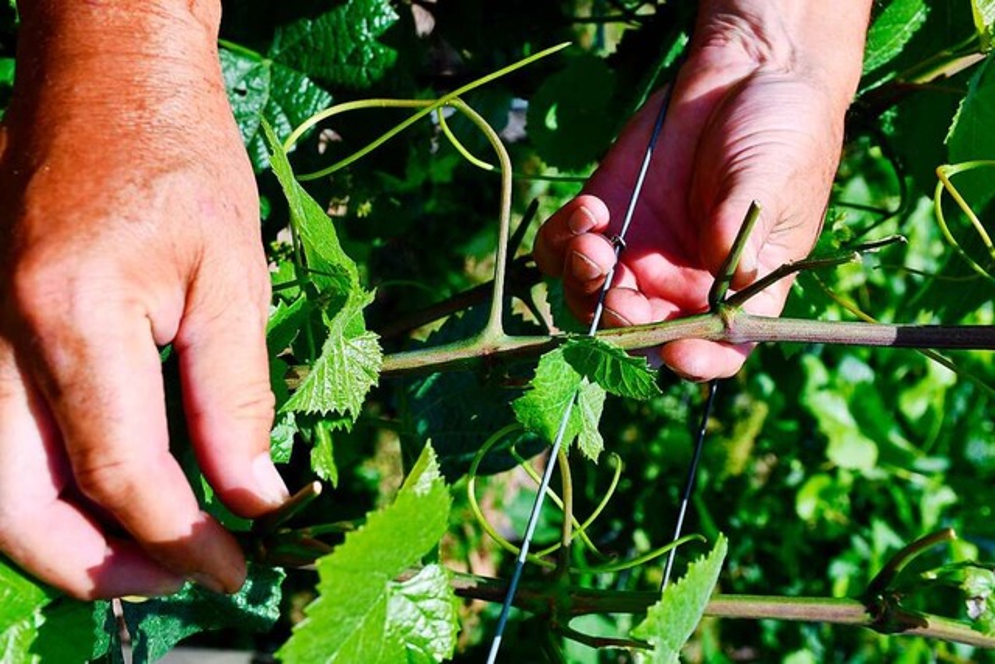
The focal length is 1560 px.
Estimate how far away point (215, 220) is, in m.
0.49
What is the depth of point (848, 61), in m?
0.72
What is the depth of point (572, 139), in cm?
79.6
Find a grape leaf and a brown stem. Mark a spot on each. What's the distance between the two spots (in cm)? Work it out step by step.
Grape leaf: at (344, 293), depth ≈ 54.1 cm
Brown stem: at (698, 327), depth ≈ 54.6 cm
Gap in the image plane ≈ 12.4 cm
Depth gap = 54.6 - 54.1 = 0.5 cm
Straight-line distance = sqrt(gap in the image plane^2 + depth gap^2) = sqrt(12.4^2 + 0.5^2) = 12.4 cm
